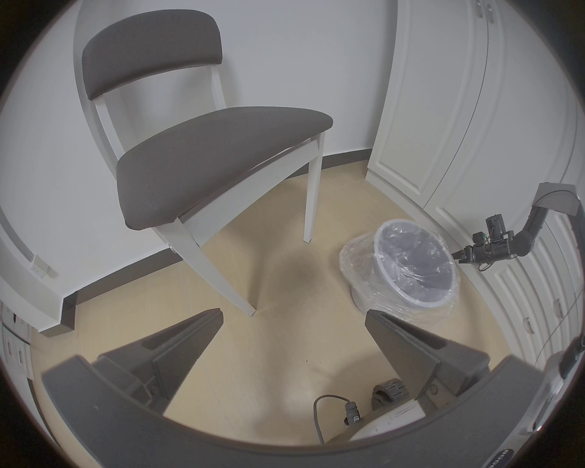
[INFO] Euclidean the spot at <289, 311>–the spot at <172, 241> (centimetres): 40.1
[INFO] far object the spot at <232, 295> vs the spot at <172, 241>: spot at <232, 295>
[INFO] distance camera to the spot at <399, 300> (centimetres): 24.8
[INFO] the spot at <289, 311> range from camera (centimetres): 45.4
